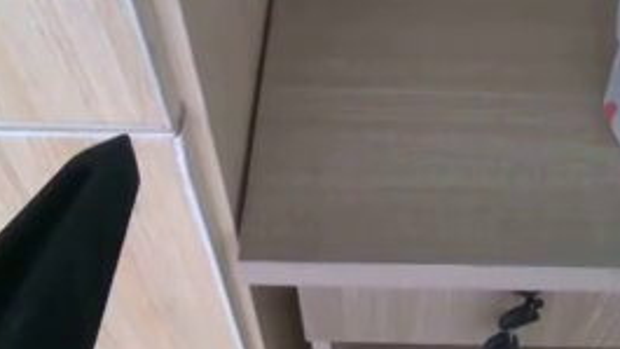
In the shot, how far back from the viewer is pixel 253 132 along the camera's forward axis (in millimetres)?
510

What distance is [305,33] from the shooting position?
554 millimetres

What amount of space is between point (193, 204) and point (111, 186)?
28.3 centimetres

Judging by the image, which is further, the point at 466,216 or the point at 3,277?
the point at 466,216

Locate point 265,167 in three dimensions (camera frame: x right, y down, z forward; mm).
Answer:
(-25, -4, 488)

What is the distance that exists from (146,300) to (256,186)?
107mm

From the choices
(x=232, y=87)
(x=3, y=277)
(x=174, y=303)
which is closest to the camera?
(x=3, y=277)

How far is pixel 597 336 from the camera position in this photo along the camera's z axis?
1.760ft

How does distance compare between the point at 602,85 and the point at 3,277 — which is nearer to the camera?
the point at 3,277

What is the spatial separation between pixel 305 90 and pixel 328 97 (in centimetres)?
1.7

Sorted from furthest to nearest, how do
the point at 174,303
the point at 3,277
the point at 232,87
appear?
the point at 174,303 > the point at 232,87 > the point at 3,277

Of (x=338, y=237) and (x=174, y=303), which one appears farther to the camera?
(x=174, y=303)

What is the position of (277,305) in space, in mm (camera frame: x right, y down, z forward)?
(-22, 100, 585)

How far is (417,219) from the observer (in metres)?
0.461

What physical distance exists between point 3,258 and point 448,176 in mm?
397

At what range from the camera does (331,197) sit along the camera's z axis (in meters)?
0.472

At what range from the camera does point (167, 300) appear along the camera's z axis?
0.503 m

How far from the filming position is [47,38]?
0.313 metres

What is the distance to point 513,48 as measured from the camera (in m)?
0.538

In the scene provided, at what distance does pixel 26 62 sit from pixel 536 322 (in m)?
0.355

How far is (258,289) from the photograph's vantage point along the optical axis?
513 millimetres

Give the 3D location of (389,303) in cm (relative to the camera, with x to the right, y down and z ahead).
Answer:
(5.5, 8.6, 50.5)

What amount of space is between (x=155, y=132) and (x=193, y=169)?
3.5cm
